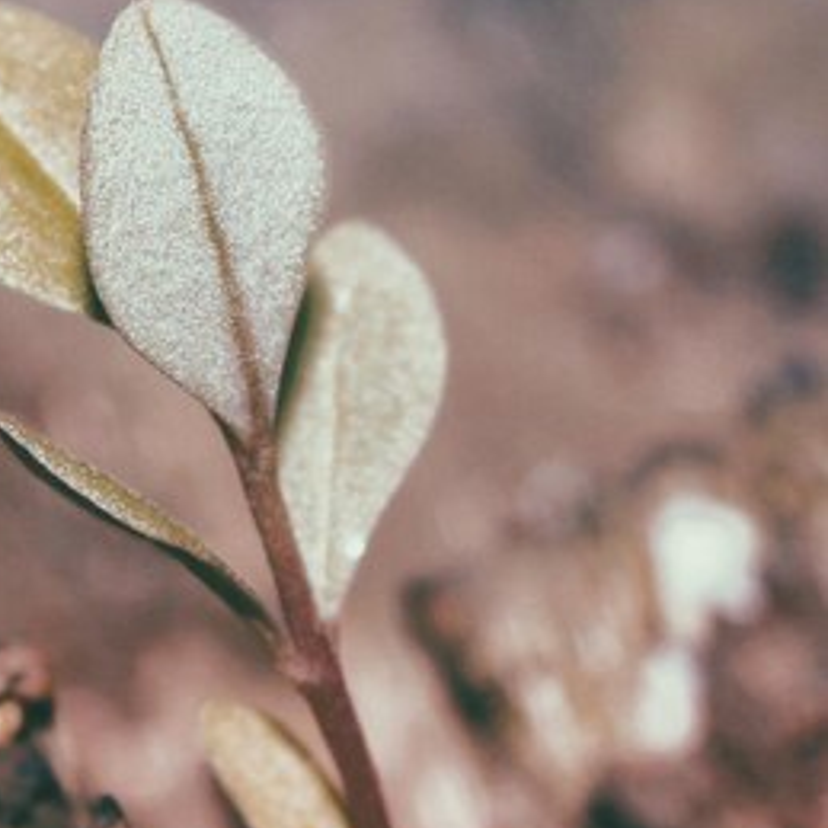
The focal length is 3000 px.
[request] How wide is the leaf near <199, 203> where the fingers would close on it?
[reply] Something like 0.5 inches.
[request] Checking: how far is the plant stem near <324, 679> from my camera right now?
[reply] Depth: 5.8 inches.
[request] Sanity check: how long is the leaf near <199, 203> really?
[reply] About 0.8 inches, I think.
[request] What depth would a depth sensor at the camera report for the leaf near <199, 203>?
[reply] Somewhere near 5.6 inches.
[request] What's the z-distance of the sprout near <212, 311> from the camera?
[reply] 5.7 inches or so.
